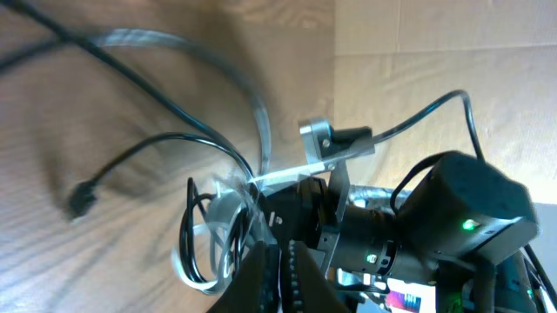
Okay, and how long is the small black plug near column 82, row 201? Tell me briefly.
Roughly 25 mm at its longest.
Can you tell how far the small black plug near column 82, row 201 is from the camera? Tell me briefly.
207 mm from the camera.
